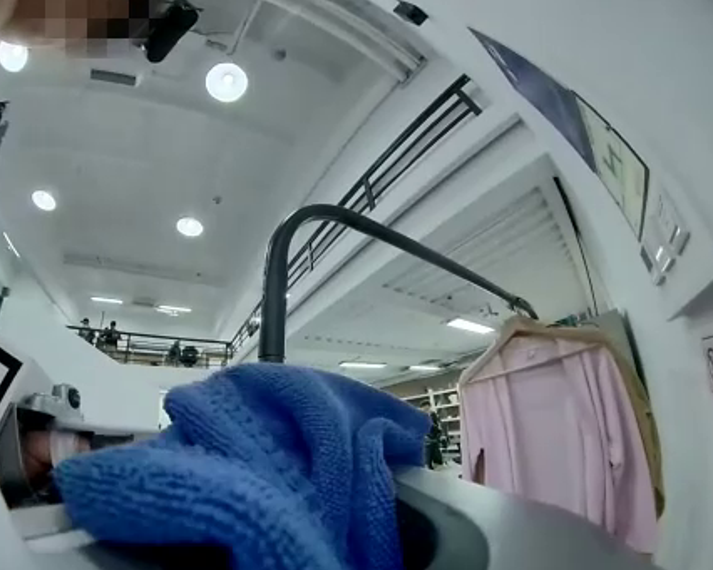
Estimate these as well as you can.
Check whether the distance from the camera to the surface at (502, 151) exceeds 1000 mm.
yes
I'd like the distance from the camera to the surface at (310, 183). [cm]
389.8 cm
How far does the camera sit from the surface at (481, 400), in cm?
68.0 cm
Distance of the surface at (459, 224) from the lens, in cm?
165.8 cm
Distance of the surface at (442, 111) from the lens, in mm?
2070 mm
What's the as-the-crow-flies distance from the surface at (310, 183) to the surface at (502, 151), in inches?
121.2 in
